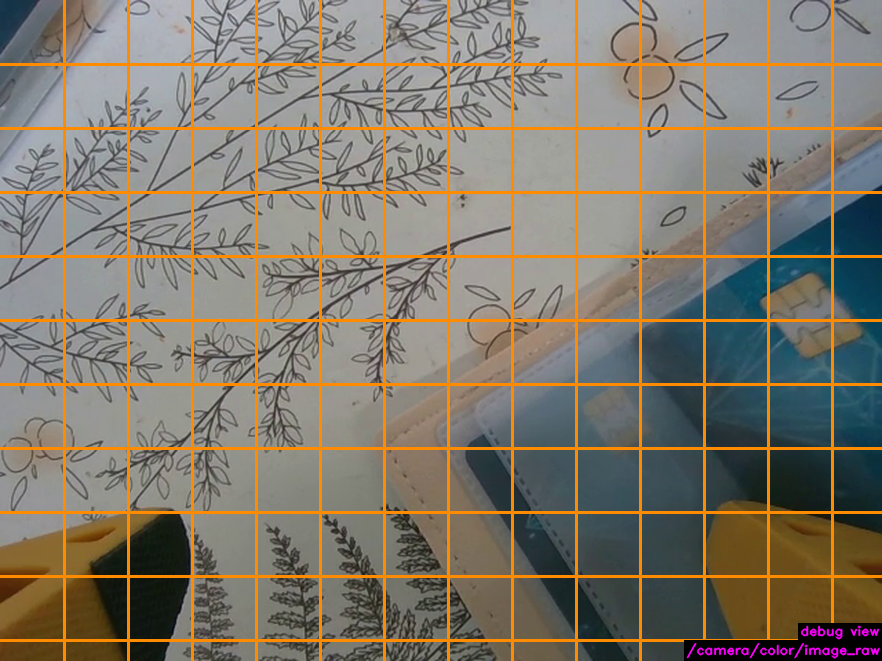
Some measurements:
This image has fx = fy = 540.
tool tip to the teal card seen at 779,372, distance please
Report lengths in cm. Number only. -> 6.3
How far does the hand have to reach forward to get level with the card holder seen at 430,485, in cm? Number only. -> 1.6
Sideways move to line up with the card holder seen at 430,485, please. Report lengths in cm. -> left: 0.3
